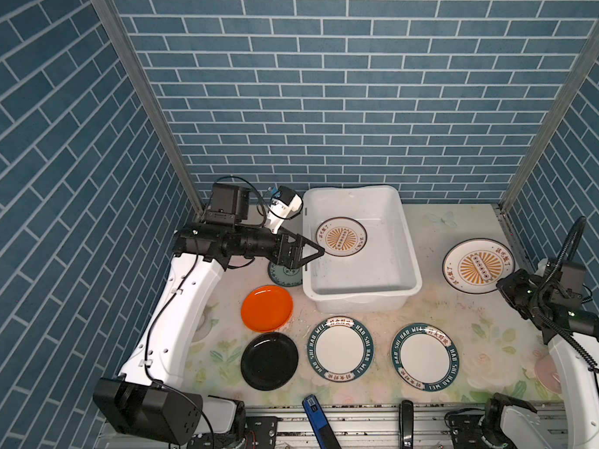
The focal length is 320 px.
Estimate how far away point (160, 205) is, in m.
1.012
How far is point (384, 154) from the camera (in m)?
1.098
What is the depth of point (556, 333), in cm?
52.2
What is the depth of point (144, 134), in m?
0.944
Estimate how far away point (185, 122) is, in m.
0.989
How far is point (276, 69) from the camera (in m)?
0.880
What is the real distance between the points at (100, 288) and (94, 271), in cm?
4.4
